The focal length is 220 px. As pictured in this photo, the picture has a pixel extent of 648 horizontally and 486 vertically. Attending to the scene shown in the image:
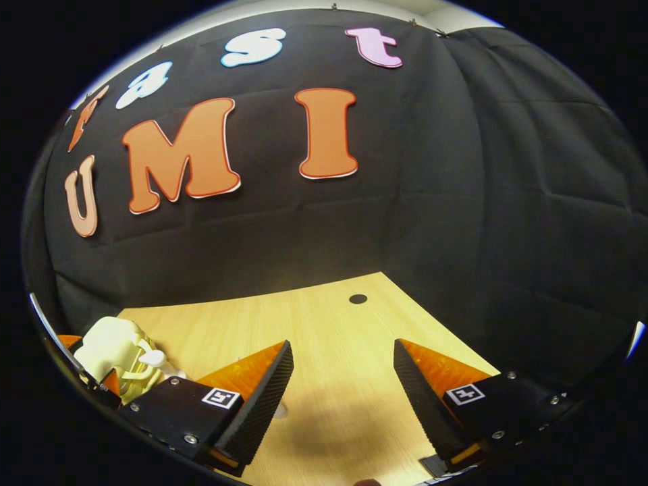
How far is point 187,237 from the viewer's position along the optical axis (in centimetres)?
54.2

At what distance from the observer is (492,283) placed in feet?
1.980

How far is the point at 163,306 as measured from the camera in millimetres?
608

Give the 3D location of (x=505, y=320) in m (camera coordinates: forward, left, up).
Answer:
(0.545, -0.683, -0.331)

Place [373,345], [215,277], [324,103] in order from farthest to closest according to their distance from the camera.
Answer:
[215,277]
[324,103]
[373,345]

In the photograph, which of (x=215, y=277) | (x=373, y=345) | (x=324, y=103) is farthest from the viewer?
(x=215, y=277)

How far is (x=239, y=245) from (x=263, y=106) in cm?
45.4

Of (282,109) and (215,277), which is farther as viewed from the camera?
(215,277)

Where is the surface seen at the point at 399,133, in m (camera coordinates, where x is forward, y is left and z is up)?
(0.579, -0.236, 0.399)

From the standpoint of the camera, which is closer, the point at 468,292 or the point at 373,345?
the point at 373,345

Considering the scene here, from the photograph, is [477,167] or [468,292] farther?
[468,292]

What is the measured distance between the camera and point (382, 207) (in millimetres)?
666

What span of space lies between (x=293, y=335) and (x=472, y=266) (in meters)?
0.677

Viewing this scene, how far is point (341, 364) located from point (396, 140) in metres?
0.714

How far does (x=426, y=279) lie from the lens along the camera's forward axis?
748 millimetres

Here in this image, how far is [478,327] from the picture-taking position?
26.33 inches

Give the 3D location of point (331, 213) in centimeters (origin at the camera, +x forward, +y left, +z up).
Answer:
(63.2, -2.1, 9.9)

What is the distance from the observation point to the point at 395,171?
0.627 metres

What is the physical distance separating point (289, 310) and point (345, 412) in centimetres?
39.0

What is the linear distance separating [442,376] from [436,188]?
0.699 m

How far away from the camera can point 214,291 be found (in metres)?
0.638

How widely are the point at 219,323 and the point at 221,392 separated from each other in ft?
1.939

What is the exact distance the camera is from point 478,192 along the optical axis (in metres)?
0.574
